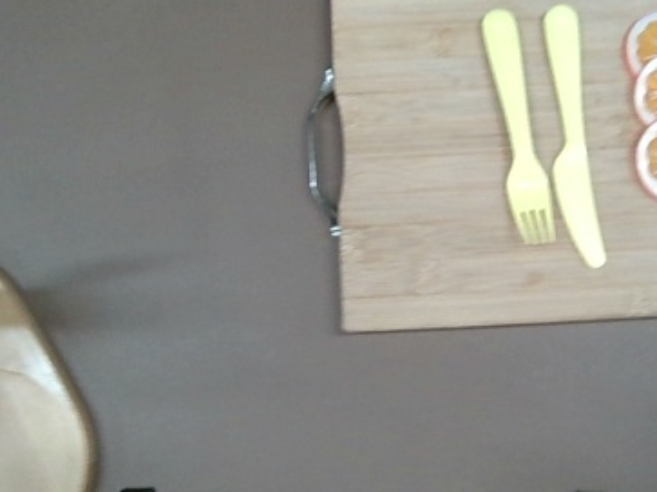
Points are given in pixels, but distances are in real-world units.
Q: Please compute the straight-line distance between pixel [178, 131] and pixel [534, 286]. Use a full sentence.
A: Taking depth into account, pixel [178, 131] and pixel [534, 286] are 26.0 centimeters apart.
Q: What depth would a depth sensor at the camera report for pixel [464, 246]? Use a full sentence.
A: Pixel [464, 246] has a depth from the camera of 43.5 centimeters.
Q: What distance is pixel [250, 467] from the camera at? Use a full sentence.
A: Pixel [250, 467] has a depth from the camera of 44.6 centimeters.
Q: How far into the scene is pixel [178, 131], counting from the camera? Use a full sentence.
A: Seen from the camera, pixel [178, 131] lies at a depth of 49.3 centimeters.
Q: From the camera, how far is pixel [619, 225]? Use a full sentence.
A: Pixel [619, 225] sits 42.4 centimeters from the camera.
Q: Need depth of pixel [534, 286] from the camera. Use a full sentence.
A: Pixel [534, 286] has a depth from the camera of 42.5 centimeters.
